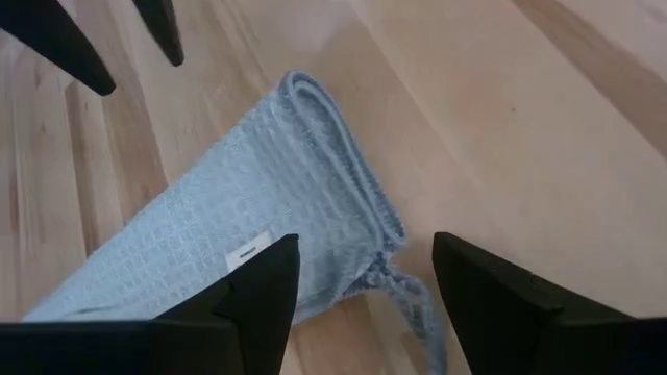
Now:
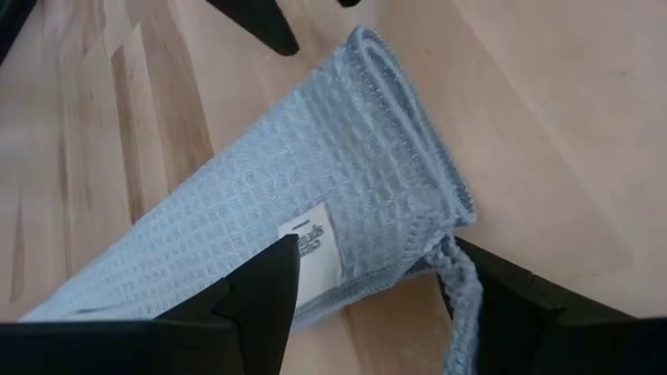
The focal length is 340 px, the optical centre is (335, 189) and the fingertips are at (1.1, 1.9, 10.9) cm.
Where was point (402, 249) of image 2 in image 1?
[338, 274]
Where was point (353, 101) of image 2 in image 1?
[288, 139]
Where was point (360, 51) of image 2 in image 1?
[289, 96]
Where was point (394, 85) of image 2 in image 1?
[328, 122]
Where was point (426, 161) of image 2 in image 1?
[354, 195]
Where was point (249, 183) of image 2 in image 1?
[198, 214]
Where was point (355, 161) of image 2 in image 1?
[294, 194]
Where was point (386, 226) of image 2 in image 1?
[324, 253]
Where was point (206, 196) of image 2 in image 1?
[158, 228]
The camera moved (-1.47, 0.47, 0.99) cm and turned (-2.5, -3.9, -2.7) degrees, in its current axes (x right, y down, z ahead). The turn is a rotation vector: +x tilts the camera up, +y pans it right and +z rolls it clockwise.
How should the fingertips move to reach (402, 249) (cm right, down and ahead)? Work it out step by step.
In image 1: (338, 274)
Lens distortion: small
Corrected for the turn = (338, 274) rotated by (2.5, 3.9, 2.7) degrees = (357, 259)
Shift in x = 357 - 402 = -45 px
Pixels from centre = 357 - 335 = 22 px
Depth = (focal length * move right - pixels from centre * move ahead) / shift = (340 * (-1.47) - 22 * 0.99) / (-45) = (-499.8 - 21.78) / (-45) = -521.58 / (-45) = 11.6 cm
Right of the camera = (x - centre x) * depth / focal length = (402 - 335) * 11.6 / 340 = 2.3 cm
Down from the camera = (y - centre y) * depth / focal length = (249 - 189) * 11.6 / 340 = 2.0 cm
Offset = (right, down, depth) - fingertips = (2.3, 2.0, 11.6) - (1.1, 1.9, 10.9) = (1.2, 0.1, 0.7) cm
If I closed now, would that point be between the fingertips? maybe
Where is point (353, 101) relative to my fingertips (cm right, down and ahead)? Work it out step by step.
In image 1: (288, 139)
Lens distortion: small
Corrected for the turn = (288, 139) rotated by (2.5, 3.9, 2.7) degrees = (314, 123)
Shift in x = 314 - 353 = -39 px
Pixels from centre = 314 - 335 = -21 px
Depth = (focal length * move right - pixels from centre * move ahead) / shift = (340 * (-1.47) - (-21) * 0.99) / (-39) = (-499.8 - (-20.79)) / (-39) = -479.01 / (-39) = 12.3 cm
Right of the camera = (x - centre x) * depth / focal length = (353 - 335) * 12.3 / 340 = 0.7 cm
Down from the camera = (y - centre y) * depth / focal length = (101 - 189) * 12.3 / 340 = -3.2 cm
Offset = (right, down, depth) - fingertips = (0.7, -3.2, 12.3) - (1.1, 1.9, 10.9) = (-0.4, -5.1, 1.4) cm
If I closed now, would that point be between the fingertips? no
